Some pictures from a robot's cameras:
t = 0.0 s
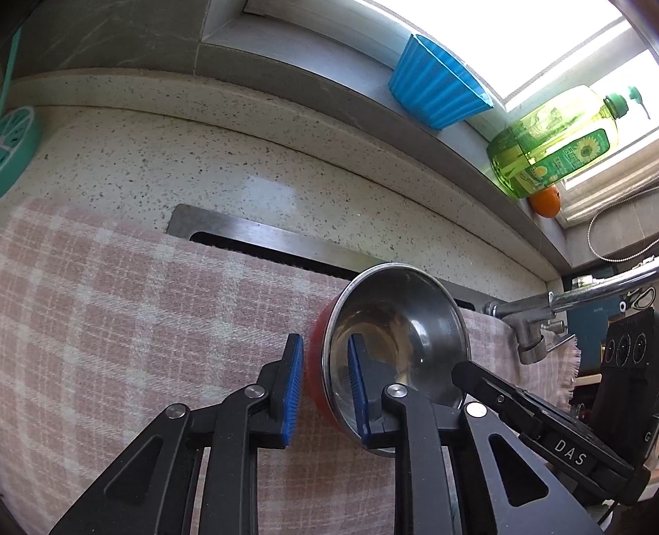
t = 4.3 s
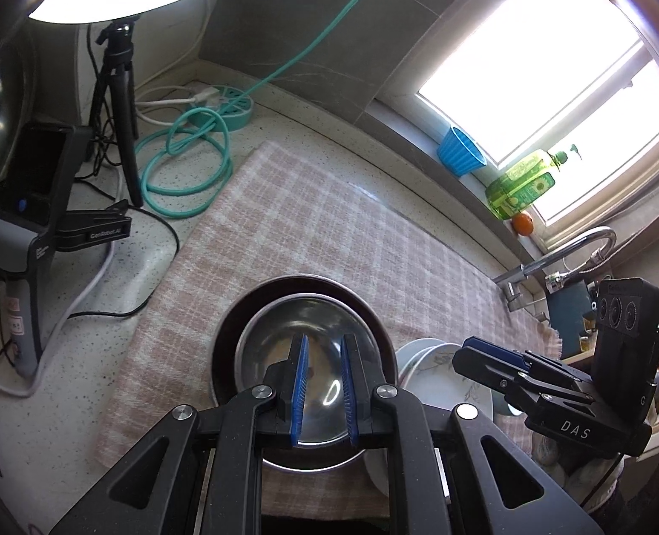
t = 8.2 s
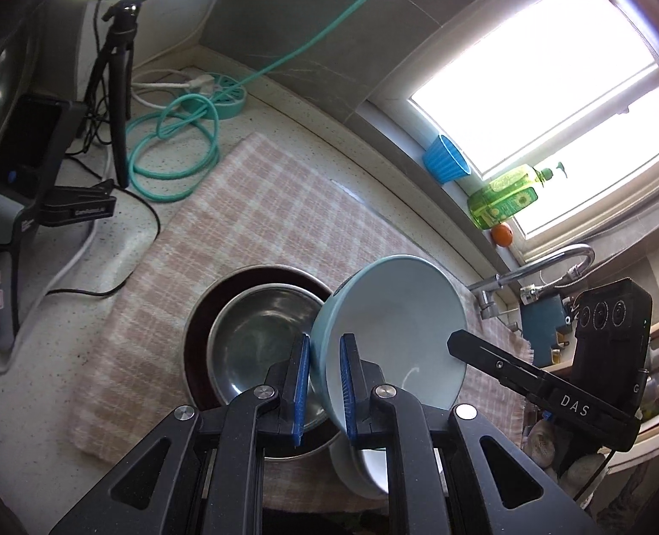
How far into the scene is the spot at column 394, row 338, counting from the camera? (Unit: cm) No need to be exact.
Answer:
Depth: 17 cm.
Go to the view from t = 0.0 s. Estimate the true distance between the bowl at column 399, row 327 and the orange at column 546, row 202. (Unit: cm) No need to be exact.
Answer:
Straight line: 36 cm.
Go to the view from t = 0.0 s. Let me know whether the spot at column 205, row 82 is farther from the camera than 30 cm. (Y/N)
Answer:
N
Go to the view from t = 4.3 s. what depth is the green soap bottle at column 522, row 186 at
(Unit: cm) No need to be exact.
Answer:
That's 45 cm.
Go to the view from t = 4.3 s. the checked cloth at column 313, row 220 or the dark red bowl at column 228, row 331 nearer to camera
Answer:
The dark red bowl sits closer.
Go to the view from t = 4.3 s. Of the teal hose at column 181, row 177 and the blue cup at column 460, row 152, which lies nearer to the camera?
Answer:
the teal hose
